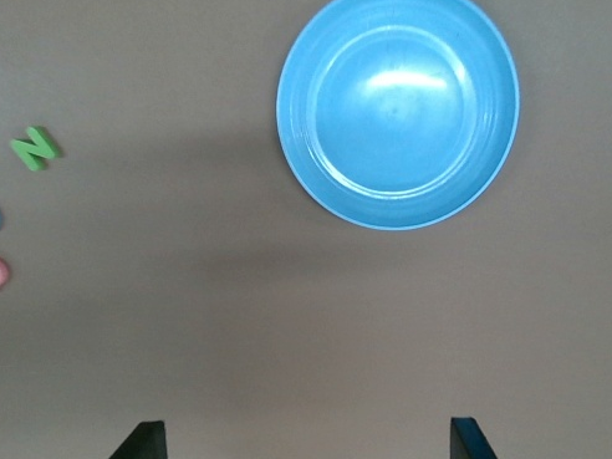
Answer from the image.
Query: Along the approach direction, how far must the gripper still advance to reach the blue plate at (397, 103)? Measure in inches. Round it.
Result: 10in
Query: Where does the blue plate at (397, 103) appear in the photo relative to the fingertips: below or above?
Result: above
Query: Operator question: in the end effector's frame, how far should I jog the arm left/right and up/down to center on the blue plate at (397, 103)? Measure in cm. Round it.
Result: right by 6cm; up by 16cm
